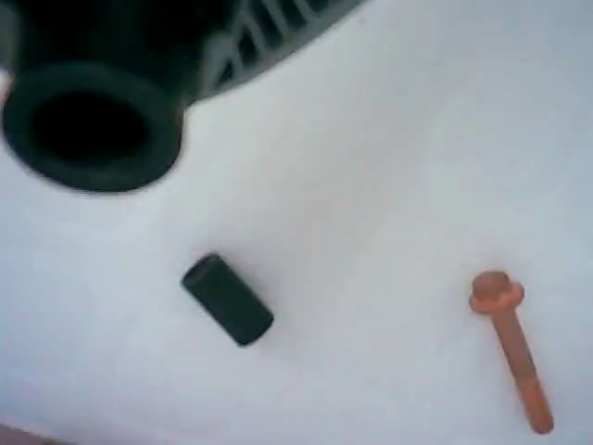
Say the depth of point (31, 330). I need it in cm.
29.5 centimetres

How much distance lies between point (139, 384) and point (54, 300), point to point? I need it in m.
0.089 metres

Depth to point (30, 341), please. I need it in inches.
11.5 inches

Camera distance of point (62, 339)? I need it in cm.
29.5 centimetres

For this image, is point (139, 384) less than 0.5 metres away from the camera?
Yes

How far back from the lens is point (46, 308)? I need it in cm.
30.3 centimetres

